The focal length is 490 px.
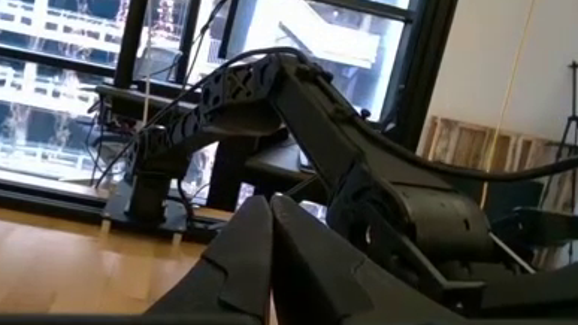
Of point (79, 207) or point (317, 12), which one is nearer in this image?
point (79, 207)

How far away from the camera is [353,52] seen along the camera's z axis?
256.4cm

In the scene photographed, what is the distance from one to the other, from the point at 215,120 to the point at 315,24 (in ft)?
6.906

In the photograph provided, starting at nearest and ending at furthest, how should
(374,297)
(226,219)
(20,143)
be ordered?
(374,297), (226,219), (20,143)

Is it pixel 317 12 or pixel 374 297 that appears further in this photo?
pixel 317 12

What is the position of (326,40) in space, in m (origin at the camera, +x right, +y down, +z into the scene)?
(0.185, -0.633, 2.527)

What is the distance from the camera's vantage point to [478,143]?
105.25 inches

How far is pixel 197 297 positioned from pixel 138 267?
601 millimetres

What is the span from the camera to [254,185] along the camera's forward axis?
119.5cm

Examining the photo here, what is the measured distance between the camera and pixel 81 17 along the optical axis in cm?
226.8

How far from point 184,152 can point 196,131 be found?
0.240 ft

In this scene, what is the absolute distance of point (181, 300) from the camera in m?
0.062

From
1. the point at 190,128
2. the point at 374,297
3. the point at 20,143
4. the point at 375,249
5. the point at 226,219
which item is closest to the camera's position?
the point at 374,297

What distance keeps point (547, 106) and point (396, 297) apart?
2.958m

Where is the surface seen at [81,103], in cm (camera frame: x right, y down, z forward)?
(-107.4, -30.3, 236.3)

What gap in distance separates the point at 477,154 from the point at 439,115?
294 millimetres

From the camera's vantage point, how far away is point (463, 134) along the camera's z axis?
104.32 inches

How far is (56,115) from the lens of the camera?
2.353 m

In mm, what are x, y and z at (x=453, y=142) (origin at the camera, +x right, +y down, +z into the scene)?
(836, -109, 2648)

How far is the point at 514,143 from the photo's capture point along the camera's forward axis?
8.851ft

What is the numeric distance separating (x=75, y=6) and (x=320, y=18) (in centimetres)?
124.7

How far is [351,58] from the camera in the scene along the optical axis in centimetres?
257.0

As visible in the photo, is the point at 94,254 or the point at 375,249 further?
the point at 94,254
